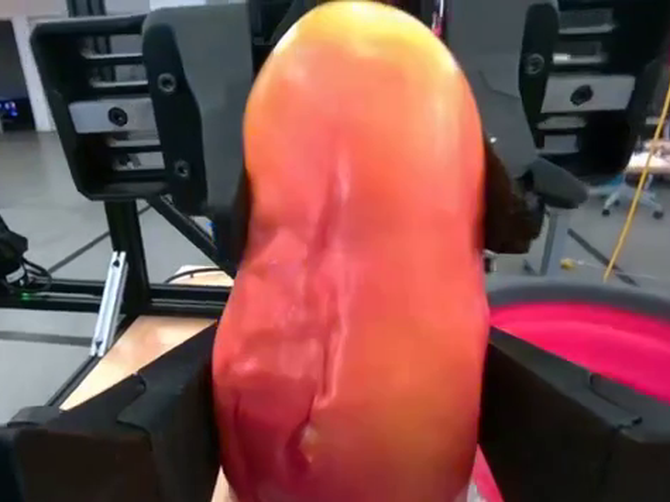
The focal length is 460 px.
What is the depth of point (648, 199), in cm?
346.8
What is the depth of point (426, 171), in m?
0.072
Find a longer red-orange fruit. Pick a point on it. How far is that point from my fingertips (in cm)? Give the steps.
Where the fingertips would meet: at (342, 333), depth: about 10.9 cm
Longer red-orange fruit: at (354, 330), depth: about 7.2 cm
Ahead = object depth - fingertip depth = 7.2 - 10.9 = -3.7 cm
Right of the fingertips: about -0.2 cm
Down from the fingertips: about -0.7 cm
Distance = sqrt(ahead^2 + right^2 + down^2) = sqrt((-3.7)^2 + (-0.2)^2 + (-0.7)^2) = 3.8 cm
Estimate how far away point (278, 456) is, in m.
0.074
